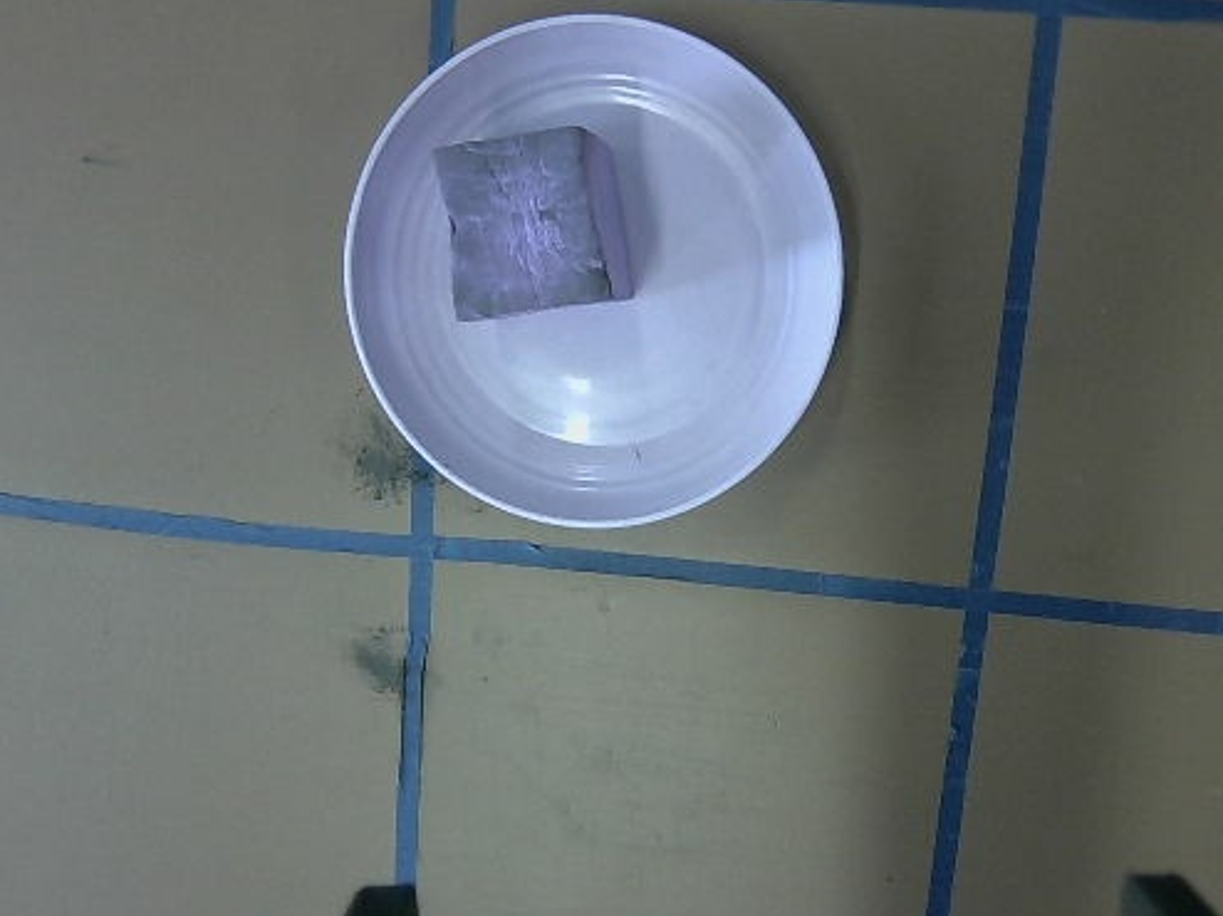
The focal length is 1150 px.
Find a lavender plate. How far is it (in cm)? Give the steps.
Location: (719, 318)
Opposite edges: (595, 16), (595, 528)
Size in the image = 528 - 16 = 512 px
True size ≈ 19.9 cm
Depth = focal length * true size / size in the image = 1150 * 19.9 / 512 = 44.7 cm
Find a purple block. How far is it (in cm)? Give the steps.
Location: (521, 224)
Opposite edges: (522, 131), (545, 308)
Size in the image = sqrt((545 - 522)^2 + (308 - 131)^2) = 178 px
True size ≈ 6.3 cm
Depth = focal length * true size / size in the image = 1150 * 6.3 / 178 = 40.7 cm
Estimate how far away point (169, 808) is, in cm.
53.3
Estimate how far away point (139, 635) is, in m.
0.521
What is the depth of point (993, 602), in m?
0.481
